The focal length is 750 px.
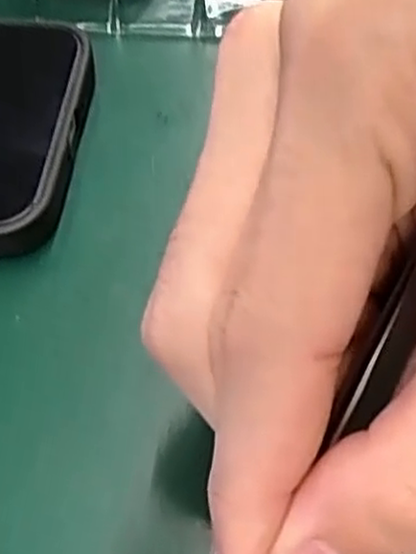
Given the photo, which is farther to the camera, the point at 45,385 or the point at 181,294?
the point at 45,385

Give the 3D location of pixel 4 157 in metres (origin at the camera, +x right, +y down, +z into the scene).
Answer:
(-0.051, -0.030, 0.192)

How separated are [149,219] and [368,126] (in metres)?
0.102

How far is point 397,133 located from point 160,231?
10.1cm

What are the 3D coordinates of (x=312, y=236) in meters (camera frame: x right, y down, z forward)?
(0.015, -0.006, 0.106)

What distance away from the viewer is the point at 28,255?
0.616ft

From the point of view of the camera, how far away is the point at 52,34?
222 millimetres

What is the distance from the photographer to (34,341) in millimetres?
175

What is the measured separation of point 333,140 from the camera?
0.348 ft

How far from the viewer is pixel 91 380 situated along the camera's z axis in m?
0.173

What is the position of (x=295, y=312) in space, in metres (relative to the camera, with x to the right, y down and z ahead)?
(0.012, 0.005, 0.106)

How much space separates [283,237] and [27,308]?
3.59 inches

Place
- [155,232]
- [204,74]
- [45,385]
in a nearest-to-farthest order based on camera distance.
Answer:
[45,385] → [155,232] → [204,74]

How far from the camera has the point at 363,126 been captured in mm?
105

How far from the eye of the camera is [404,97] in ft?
0.346

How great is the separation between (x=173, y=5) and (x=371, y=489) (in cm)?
17.4

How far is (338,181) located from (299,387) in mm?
30

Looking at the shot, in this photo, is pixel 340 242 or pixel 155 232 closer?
pixel 340 242

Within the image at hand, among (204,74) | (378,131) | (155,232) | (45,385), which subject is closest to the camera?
(378,131)

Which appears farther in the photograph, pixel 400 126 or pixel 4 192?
pixel 4 192

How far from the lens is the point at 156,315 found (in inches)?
4.85

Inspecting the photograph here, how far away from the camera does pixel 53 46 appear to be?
220 mm
